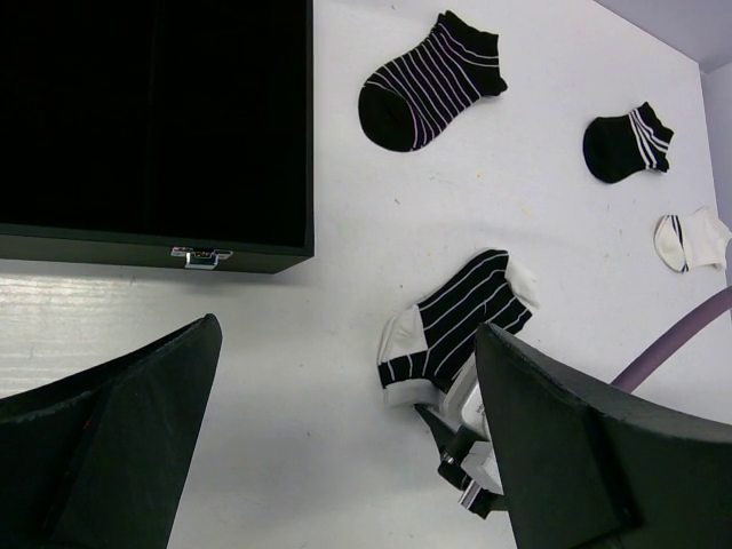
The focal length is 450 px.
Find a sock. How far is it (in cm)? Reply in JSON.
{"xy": [410, 100], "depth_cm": 41.5}
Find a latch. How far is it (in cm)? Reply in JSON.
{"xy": [204, 260], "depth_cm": 25.2}
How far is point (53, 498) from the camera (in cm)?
7.1
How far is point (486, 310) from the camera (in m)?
0.430
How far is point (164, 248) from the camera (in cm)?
23.9
